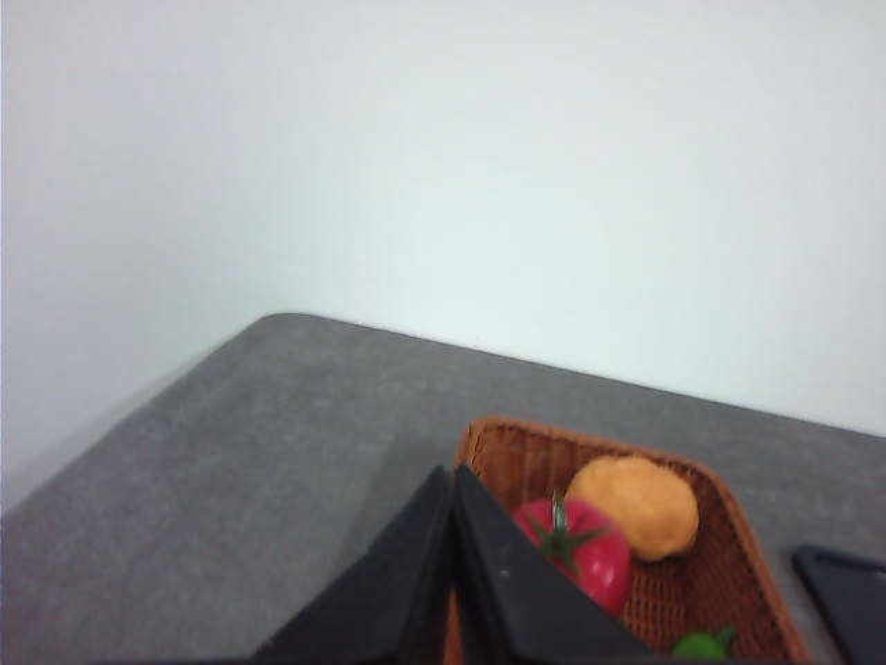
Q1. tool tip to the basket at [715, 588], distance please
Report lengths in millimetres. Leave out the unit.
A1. 342

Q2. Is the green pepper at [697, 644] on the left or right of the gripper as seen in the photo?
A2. right

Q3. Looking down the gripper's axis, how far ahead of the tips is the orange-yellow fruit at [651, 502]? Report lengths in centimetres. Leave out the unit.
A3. 25

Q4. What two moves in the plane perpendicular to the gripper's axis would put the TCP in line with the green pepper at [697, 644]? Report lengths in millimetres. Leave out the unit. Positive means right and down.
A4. (129, 203)

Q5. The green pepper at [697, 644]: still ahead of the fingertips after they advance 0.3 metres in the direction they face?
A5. nope

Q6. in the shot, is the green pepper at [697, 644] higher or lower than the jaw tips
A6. lower

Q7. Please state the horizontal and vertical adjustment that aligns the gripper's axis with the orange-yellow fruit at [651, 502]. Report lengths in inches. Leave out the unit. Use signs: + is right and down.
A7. (5, 7)

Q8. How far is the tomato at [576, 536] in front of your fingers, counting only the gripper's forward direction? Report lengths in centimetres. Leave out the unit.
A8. 18

